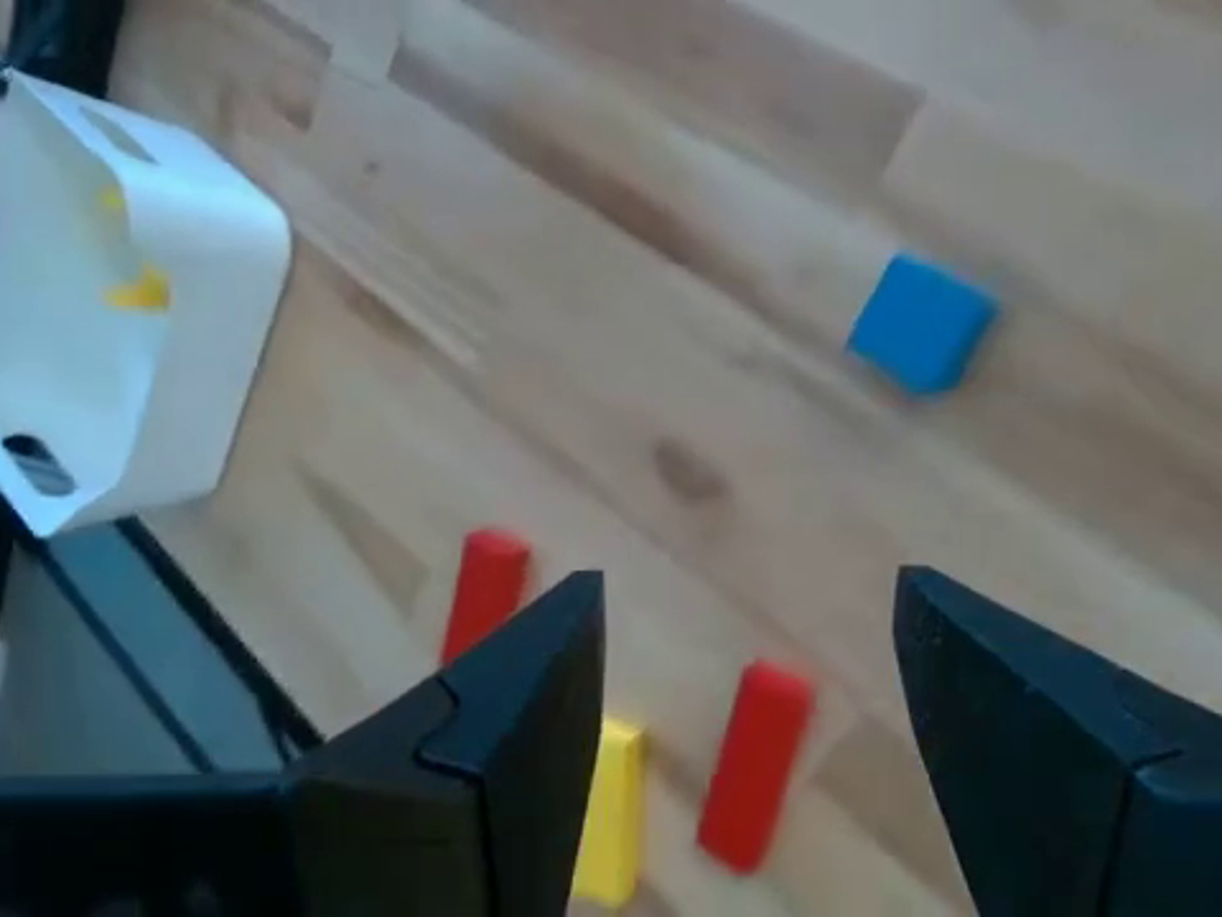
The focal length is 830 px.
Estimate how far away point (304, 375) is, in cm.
42.2
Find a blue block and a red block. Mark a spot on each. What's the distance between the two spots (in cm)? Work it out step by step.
Blue block: at (927, 314), depth ≈ 23.7 cm
Red block: at (775, 691), depth ≈ 29.4 cm
Offset in the image plane ≈ 13.0 cm
Depth offset = 29.4 − 23.7 = 5.7 cm
Total distance = √(offset in the image plane² + depth offset²) = √(13.0² + 5.7²) = 14.2 cm
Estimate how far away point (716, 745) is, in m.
0.320
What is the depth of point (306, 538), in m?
0.434
